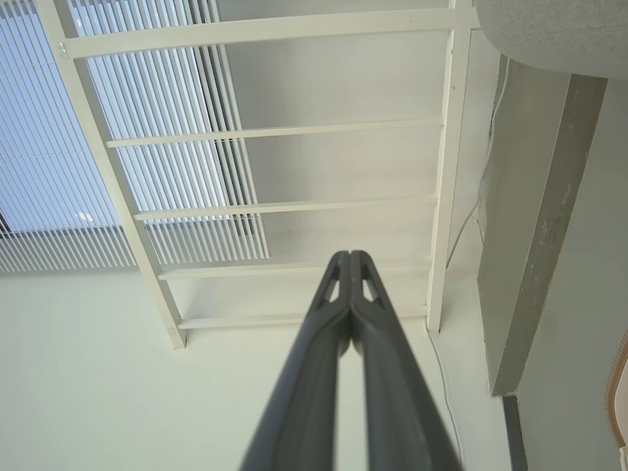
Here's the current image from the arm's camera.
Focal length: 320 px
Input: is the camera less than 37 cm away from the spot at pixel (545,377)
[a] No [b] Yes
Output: [a] No
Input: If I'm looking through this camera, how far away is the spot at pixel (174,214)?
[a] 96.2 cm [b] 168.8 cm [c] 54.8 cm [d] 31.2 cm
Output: [a] 96.2 cm
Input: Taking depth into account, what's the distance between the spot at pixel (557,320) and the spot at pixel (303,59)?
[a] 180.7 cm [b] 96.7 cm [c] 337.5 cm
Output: [b] 96.7 cm
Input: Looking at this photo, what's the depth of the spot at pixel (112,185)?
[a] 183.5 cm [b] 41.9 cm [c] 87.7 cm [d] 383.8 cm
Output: [c] 87.7 cm
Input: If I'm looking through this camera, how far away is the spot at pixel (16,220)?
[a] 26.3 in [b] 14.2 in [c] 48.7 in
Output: [c] 48.7 in
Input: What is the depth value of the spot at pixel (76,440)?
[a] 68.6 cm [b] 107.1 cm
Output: [b] 107.1 cm
